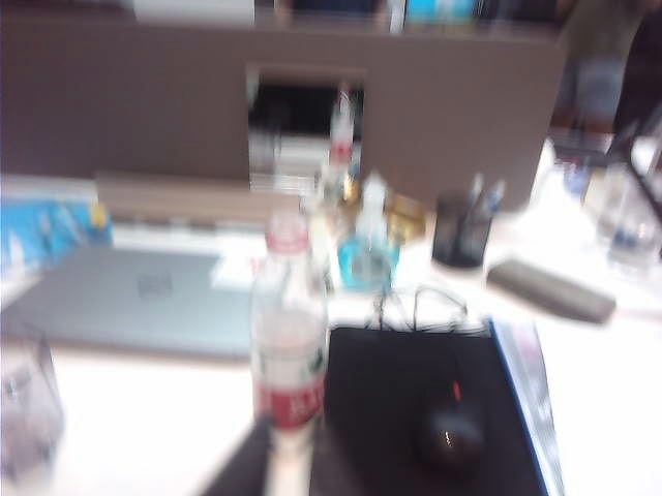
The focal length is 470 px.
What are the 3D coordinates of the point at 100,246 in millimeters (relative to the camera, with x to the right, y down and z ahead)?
(-355, 0, 710)

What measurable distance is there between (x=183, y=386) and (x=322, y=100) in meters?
0.52

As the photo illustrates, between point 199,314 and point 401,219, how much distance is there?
0.39 meters

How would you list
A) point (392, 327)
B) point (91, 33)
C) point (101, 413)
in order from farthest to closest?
1. point (91, 33)
2. point (392, 327)
3. point (101, 413)

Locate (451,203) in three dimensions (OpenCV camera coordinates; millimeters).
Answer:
(180, -68, 737)

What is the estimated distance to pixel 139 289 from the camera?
1.992 ft

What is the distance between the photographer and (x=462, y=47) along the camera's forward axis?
2.486 feet

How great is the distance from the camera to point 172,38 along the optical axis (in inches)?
30.71

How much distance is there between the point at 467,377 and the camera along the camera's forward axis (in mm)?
516

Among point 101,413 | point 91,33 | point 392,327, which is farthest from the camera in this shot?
point 91,33

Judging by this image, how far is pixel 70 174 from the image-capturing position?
90.7cm

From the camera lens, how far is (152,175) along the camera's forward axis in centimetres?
89.5

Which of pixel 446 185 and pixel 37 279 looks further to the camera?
pixel 446 185

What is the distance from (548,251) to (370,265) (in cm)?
35.6

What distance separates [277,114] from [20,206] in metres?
0.46

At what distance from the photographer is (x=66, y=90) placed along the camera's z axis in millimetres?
831

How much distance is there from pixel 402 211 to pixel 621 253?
0.35m

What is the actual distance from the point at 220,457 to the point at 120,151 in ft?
2.16

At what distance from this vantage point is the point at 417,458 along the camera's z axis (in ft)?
1.39

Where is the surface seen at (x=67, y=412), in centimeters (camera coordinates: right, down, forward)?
(-25.8, 15.9, 45.2)

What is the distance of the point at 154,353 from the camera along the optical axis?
532mm

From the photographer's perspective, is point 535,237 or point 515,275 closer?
point 515,275
